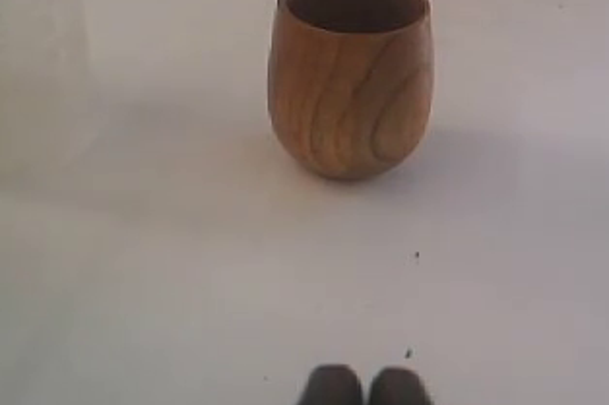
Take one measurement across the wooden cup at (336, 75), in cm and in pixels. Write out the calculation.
Real size ≈ 7.1 cm
Opposite edges: (268, 75), (431, 75)
Size in pixels = 431 − 268 = 163 px
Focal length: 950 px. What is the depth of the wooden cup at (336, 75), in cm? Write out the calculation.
Depth = focal length × real size ÷ size in pixels = 950 × 7.1 ÷ 163 = 41.4 cm
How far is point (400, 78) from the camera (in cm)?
40.3
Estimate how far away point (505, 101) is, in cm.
51.4
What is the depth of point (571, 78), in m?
0.541
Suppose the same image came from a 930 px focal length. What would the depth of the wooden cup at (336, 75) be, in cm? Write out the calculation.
Depth = focal length × real size ÷ size in pixels = 930 × 7.1 ÷ 163 = 40.5 cm
